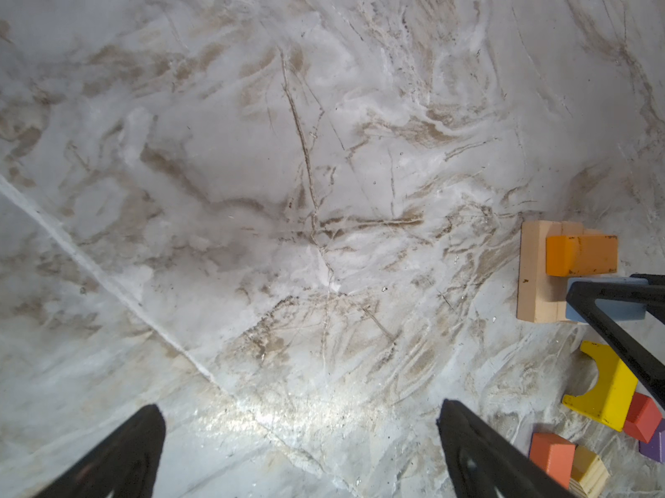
For the spot at <621, 272> and the spot at <488, 67>, whose distance to the camera is larger?

the spot at <621, 272>

please estimate depth for the spot at <587, 204>

28.1 cm

In this picture, how far from the camera is the spot at <61, 281>?

13.1 cm

Find the distance between the spot at <223, 316> and the spot at <546, 453>.

28.0 cm

